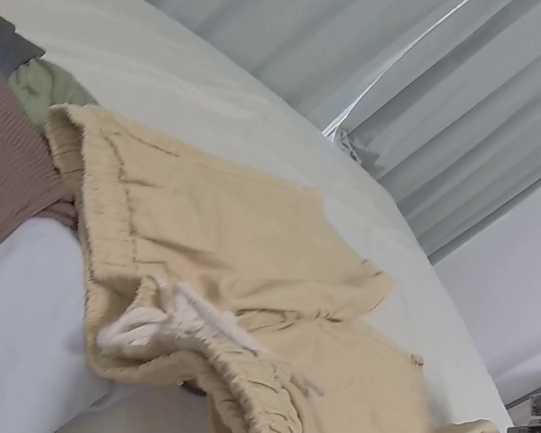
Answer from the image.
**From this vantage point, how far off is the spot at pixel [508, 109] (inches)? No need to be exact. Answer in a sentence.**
The z-distance from the camera to the spot at pixel [508, 109] is 59 in.

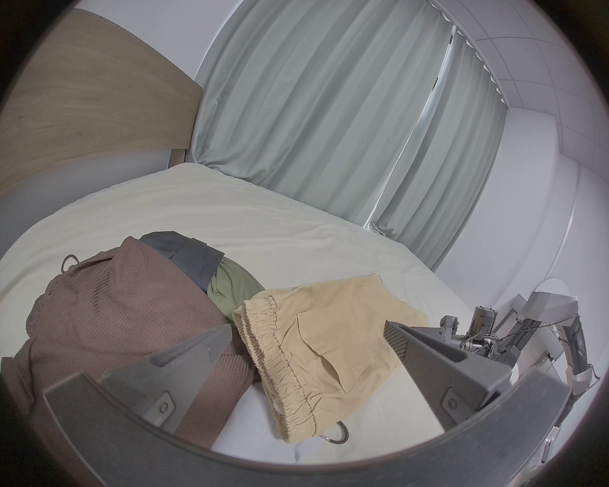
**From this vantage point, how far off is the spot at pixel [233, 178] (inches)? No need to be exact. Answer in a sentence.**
The z-distance from the camera to the spot at pixel [233, 178] is 36 in.

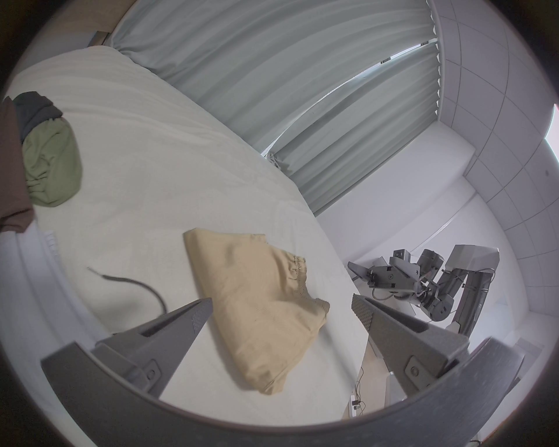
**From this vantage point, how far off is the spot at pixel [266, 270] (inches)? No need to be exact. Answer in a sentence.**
The z-distance from the camera to the spot at pixel [266, 270] is 11 in.

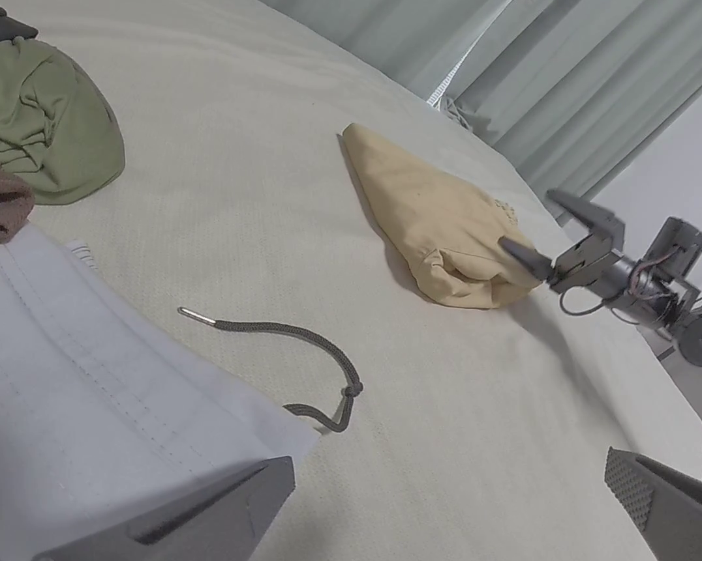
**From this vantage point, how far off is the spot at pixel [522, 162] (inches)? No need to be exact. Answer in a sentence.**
The z-distance from the camera to the spot at pixel [522, 162] is 62 in.

